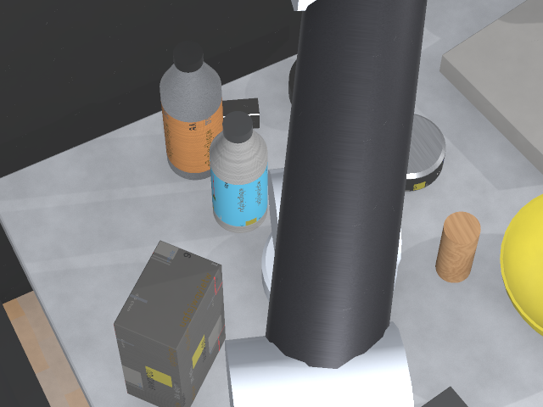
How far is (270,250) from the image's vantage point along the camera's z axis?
1.57 meters

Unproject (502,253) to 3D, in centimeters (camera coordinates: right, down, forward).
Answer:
(23.5, 5.1, 153.2)

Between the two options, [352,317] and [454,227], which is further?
[454,227]

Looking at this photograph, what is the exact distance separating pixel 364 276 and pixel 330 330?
1.64 inches

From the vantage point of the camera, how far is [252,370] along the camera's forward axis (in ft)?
3.25

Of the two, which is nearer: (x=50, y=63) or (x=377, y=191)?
(x=377, y=191)

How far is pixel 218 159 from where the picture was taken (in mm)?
1517

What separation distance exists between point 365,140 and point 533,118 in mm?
709

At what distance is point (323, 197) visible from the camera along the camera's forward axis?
0.99m

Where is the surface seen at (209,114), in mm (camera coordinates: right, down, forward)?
(-64, -92, 1552)

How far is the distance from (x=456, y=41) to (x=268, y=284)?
0.40 m

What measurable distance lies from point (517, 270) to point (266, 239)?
266mm

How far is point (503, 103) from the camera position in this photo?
1665 millimetres

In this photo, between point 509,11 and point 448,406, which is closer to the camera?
point 448,406

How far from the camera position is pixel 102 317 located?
1.57 m

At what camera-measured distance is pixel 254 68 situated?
2116mm

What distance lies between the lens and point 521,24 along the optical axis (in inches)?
67.72

